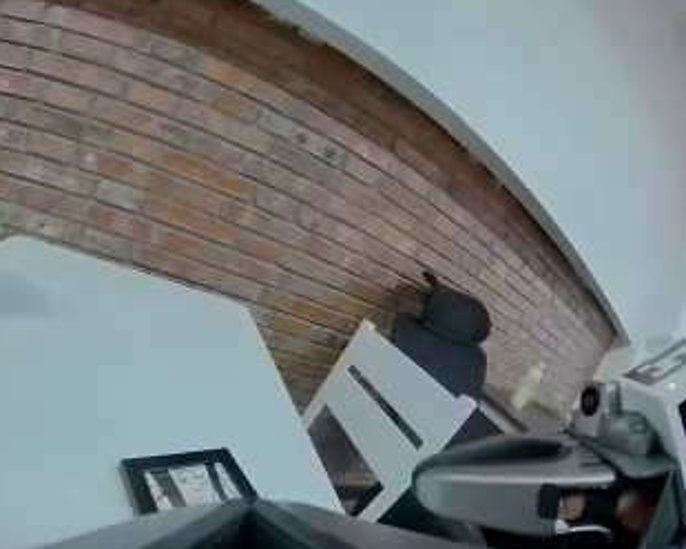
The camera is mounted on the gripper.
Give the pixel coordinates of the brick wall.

column 82, row 142

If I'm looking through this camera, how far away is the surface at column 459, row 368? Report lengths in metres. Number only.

1.027

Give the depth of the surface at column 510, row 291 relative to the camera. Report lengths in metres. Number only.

1.377

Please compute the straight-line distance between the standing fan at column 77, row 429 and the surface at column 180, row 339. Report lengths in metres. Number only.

Not in frame.

